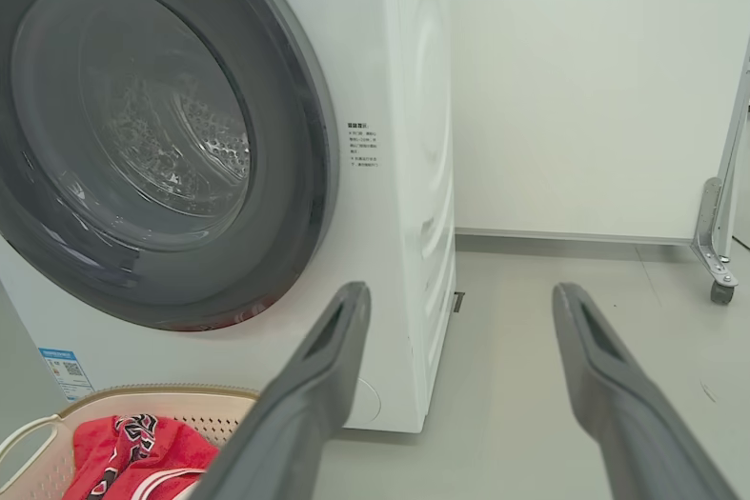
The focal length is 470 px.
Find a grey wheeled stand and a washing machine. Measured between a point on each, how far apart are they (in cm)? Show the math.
Grey wheeled stand: pixel (716, 260), depth ≈ 111.0 cm
Washing machine: pixel (187, 79), depth ≈ 51.2 cm
Gap across the image ≈ 94.7 cm
Depth gap = 111.0 - 51.2 = 59.8 cm
Distance = √(gap across the image² + depth gap²) = √(94.7² + 59.8²) = 112.0 cm
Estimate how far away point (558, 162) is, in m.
1.12
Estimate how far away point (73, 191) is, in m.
0.57
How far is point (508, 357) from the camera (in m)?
0.93
